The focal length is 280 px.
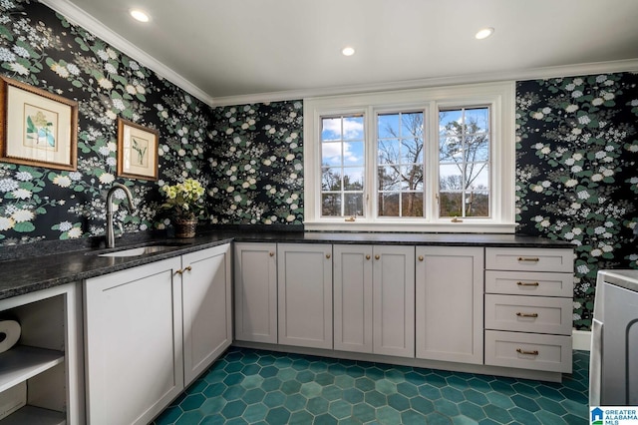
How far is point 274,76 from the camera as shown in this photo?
2496 millimetres

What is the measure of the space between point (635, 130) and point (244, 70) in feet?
10.7

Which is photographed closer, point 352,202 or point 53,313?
point 53,313

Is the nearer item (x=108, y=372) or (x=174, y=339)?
(x=108, y=372)

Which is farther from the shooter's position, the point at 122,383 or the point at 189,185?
the point at 189,185

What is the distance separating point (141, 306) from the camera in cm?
139

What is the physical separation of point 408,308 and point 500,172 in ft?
4.97

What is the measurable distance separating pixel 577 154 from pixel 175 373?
3.40m

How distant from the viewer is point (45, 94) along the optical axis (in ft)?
4.92

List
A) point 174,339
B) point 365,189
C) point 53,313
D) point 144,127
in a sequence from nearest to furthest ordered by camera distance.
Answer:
point 53,313
point 174,339
point 144,127
point 365,189

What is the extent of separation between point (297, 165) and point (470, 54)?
1.72 metres

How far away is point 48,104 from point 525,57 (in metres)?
3.24

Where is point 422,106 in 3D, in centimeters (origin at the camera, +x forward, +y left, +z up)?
(265, -100, 102)

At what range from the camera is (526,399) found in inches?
66.3

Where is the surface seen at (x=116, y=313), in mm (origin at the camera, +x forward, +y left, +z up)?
(1256, 926, -462)

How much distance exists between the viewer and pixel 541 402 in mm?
1656

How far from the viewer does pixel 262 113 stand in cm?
290

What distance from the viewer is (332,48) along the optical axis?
2045mm

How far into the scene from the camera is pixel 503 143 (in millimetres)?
2455

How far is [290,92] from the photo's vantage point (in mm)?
2801

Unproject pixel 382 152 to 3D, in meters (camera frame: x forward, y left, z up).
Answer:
(2.79, -0.64, 0.61)

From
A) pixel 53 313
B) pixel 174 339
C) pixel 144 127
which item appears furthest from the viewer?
pixel 144 127

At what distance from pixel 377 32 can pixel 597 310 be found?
1.90 m
